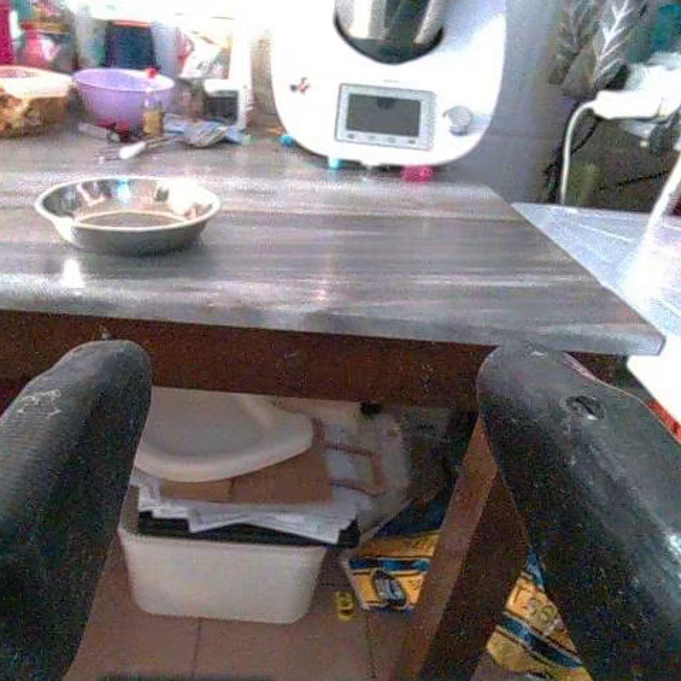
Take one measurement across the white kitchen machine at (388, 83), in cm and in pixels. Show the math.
Actual size ~ 28.2 cm
Edges: (273, 83), (500, 83)
Size in the image = 500 - 273 = 227 px
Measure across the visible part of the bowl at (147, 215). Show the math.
Actual size ~ 12.2 cm
Edges: (43, 215), (213, 215)
Size in the image = 213 - 43 = 170 px
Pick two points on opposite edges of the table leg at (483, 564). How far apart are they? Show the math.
Actual size ~ 7.7 cm
Edges: (437, 549), (516, 576)
Size in the image = sqrt((516 - 437)**2 + (576 - 549)**2) = 83 px
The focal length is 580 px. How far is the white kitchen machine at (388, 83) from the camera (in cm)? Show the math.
Depth = focal length * actual size / size in the image = 580 * 28.2 / 227 = 72.1 cm
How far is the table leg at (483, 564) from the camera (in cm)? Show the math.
Depth = focal length * actual size / size in the image = 580 * 7.7 / 83 = 53.8 cm
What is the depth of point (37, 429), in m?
0.066
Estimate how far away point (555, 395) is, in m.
0.079
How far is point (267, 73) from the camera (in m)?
0.906
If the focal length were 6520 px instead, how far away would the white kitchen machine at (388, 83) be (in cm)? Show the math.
Depth = focal length * actual size / size in the image = 6520 * 28.2 / 227 = 810.0 cm
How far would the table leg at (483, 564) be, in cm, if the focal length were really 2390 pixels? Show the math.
Depth = focal length * actual size / size in the image = 2390 * 7.7 / 83 = 221.7 cm
